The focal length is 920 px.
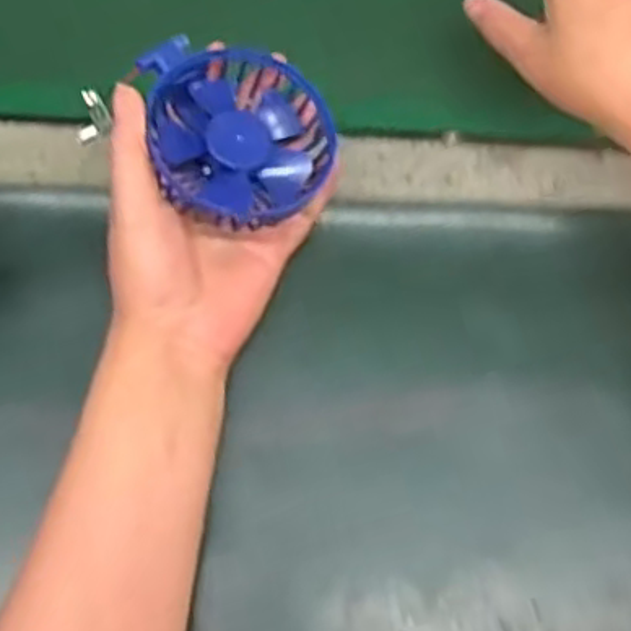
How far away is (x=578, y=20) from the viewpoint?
1.375ft

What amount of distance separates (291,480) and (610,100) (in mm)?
224

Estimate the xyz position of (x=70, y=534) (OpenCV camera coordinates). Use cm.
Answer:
(-9.5, 8.2, 36.8)

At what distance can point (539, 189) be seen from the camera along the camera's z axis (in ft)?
1.642

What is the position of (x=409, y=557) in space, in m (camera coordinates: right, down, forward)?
(0.040, 0.104, 0.442)

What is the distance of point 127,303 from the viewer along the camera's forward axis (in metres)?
0.398

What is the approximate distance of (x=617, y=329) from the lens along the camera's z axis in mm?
467

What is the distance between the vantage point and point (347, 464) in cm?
44.6

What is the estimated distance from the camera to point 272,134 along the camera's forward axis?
44.0 cm

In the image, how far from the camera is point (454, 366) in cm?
45.9

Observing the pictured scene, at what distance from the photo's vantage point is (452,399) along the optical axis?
18.02 inches

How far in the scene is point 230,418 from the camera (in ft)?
1.432

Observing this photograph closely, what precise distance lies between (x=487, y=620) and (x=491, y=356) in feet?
0.375

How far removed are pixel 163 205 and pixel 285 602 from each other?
179mm

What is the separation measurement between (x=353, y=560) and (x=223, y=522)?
61mm

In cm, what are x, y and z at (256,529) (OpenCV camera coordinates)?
(-2.8, 9.1, 42.9)
